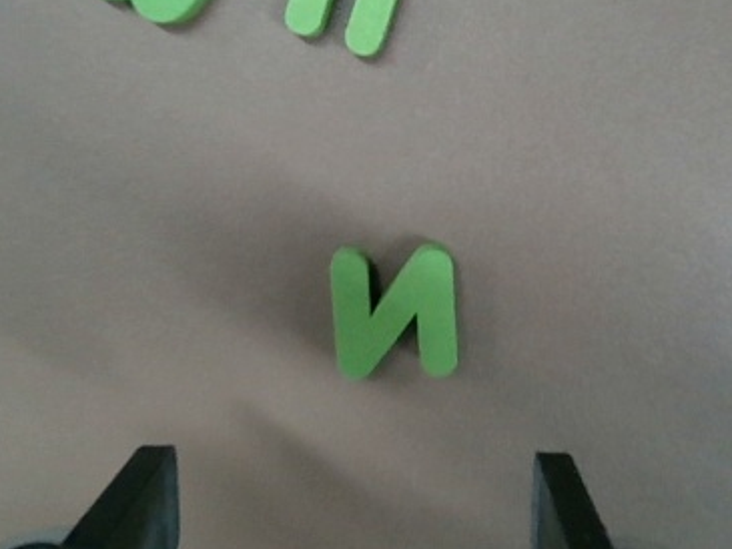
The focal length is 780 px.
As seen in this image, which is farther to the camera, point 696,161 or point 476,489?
point 476,489

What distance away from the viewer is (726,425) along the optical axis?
200 millimetres

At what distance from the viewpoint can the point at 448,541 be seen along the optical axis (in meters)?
0.214

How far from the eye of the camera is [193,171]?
0.194m

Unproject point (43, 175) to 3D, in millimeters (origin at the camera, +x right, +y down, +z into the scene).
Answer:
(-81, -25, 197)

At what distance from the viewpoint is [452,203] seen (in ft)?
0.627

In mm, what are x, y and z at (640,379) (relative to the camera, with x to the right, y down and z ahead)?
(71, 27, 199)

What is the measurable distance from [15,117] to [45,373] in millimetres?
67

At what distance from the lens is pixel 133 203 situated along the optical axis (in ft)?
0.646

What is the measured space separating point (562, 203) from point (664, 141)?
29 mm

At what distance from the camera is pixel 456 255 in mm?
194

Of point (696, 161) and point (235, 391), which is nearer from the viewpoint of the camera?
point (696, 161)

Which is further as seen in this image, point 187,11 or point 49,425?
point 49,425

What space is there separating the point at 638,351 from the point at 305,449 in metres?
0.090

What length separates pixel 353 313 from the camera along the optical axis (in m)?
0.192

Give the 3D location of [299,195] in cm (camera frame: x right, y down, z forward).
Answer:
(-1.6, -2.0, 19.3)

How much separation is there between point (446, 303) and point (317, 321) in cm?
3.4

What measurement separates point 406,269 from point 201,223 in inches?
2.08

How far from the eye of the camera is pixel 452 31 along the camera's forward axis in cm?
18.1

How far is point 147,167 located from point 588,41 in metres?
0.112

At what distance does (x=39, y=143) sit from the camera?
19.5cm
